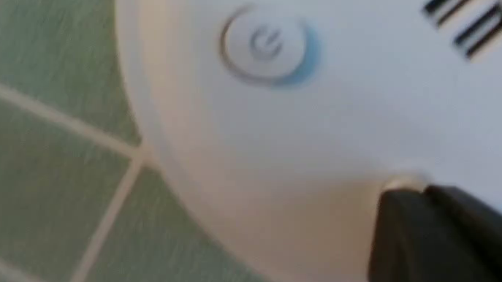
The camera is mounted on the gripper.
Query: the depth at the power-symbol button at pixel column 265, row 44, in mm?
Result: 124 millimeters
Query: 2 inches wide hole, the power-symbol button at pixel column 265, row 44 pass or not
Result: yep
